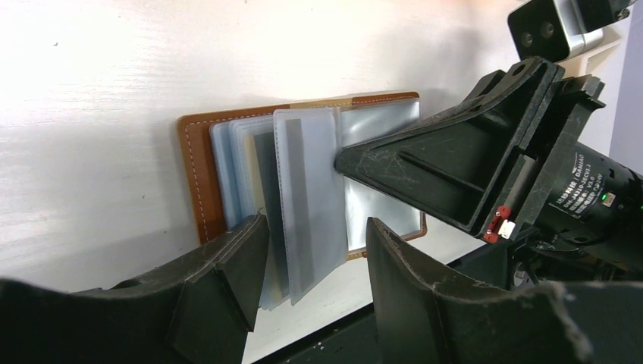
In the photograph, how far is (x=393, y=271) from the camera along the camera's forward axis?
8.6 cm

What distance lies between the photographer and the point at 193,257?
93mm

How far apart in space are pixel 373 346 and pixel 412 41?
225 millimetres

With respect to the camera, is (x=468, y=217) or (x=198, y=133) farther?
(x=468, y=217)

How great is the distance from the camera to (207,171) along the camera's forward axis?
15.2 centimetres

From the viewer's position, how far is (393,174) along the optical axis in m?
0.18

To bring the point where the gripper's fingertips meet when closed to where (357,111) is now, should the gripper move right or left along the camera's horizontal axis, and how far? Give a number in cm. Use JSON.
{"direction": "right", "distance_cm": 2.3}

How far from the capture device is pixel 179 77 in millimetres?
140

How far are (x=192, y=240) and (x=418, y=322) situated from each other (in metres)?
0.12

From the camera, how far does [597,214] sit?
17.8 centimetres

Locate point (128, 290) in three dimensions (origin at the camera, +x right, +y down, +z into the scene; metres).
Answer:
(-0.040, 0.021, 0.066)

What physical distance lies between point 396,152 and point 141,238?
12.9 centimetres

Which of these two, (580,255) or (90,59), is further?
(580,255)

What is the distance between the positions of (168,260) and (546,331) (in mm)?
153

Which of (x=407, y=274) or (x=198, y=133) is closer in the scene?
(x=407, y=274)

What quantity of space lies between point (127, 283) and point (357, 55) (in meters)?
0.17

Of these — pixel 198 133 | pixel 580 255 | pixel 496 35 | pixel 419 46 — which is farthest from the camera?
pixel 580 255

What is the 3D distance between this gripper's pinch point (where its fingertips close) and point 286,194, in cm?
2.0

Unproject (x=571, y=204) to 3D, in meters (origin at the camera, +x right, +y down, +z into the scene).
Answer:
(0.133, 0.010, 0.177)

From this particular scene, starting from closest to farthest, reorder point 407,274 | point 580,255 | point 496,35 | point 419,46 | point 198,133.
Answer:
1. point 407,274
2. point 198,133
3. point 419,46
4. point 496,35
5. point 580,255

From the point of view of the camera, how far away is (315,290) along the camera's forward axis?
208mm

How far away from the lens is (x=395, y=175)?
17.8cm

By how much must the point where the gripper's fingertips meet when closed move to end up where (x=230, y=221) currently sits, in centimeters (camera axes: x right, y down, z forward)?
(-4.1, 0.0, 0.8)

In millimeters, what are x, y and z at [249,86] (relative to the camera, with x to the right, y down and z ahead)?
(-37, -48, 160)

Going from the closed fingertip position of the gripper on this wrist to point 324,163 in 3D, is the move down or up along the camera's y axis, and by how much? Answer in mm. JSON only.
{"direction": "up", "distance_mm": 29}

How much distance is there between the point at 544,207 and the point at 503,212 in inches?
1.37

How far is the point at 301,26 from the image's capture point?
0.563 ft
